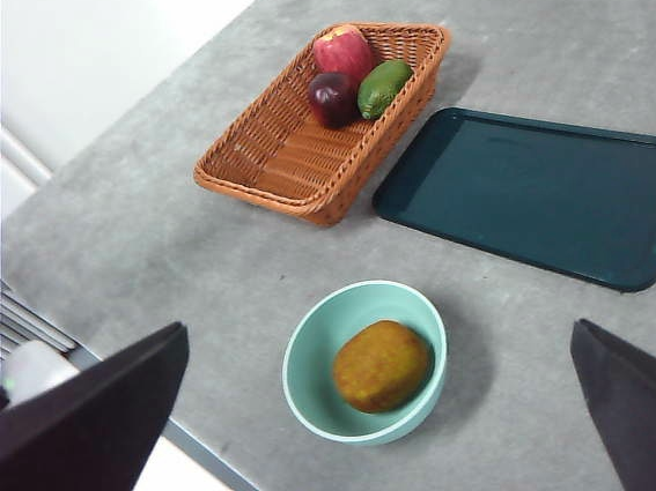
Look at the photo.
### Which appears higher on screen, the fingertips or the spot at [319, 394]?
the fingertips

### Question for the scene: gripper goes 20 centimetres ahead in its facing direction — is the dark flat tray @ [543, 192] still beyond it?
yes

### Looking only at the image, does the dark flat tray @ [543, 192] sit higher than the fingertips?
yes

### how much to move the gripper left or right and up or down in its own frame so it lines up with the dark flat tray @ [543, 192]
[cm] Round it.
15 centimetres to the right, then 8 centimetres down

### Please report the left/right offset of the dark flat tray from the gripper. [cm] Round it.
15 centimetres to the right

